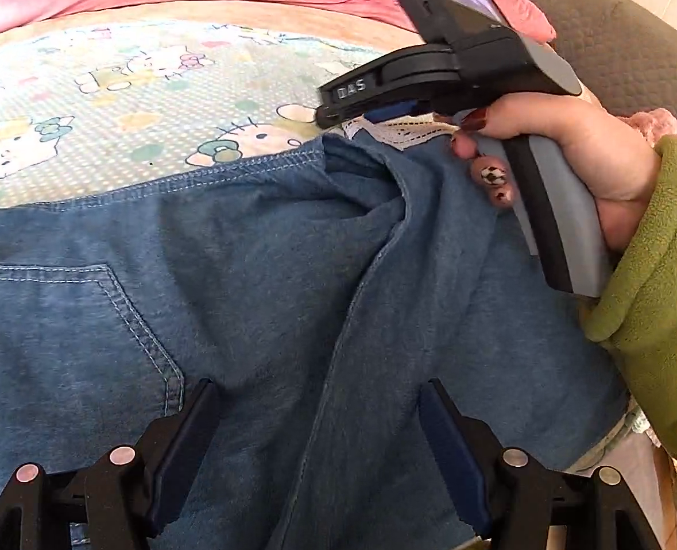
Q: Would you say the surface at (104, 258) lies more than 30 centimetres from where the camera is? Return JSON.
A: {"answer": false}
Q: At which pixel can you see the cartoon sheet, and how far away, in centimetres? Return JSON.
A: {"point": [99, 100], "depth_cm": 21.5}
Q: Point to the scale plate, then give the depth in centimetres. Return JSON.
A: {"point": null, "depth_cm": null}
